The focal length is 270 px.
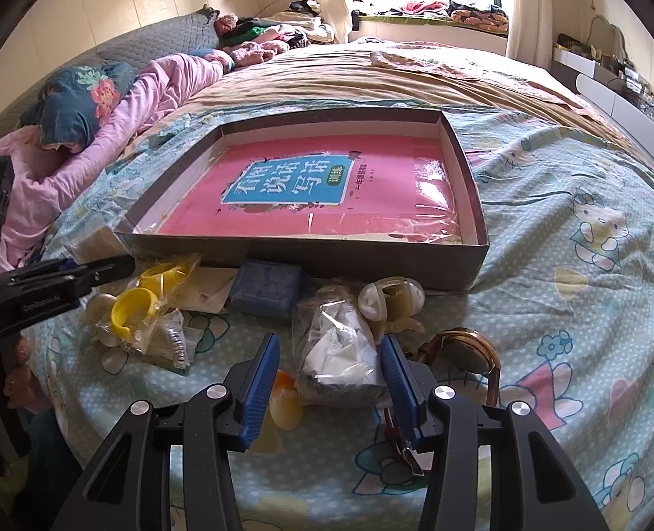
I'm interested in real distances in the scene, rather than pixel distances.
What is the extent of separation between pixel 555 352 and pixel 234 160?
1.234 feet

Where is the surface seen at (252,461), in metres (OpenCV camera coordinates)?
(-0.038, 0.097, 0.104)

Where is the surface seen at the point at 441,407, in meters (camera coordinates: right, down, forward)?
(0.033, 0.041, 0.065)

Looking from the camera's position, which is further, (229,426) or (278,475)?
(278,475)

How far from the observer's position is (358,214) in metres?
0.207

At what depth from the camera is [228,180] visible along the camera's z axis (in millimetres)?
279

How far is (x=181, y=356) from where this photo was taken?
0.139 metres

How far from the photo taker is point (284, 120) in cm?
31.2

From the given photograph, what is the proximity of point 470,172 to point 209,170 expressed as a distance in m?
0.298

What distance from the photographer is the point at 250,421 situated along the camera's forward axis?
0.067 m

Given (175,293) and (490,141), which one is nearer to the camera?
(175,293)

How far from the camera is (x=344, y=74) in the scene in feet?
1.889

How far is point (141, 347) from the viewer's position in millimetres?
120

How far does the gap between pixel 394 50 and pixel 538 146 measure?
0.969 m

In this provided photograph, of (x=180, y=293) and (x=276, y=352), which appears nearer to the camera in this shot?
(x=276, y=352)

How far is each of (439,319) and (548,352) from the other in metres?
0.077

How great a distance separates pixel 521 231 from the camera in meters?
0.163

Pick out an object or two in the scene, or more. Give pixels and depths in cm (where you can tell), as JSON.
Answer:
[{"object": "bedspread", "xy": [573, 293]}, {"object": "shallow cardboard box", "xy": [472, 215], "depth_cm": 15.5}]
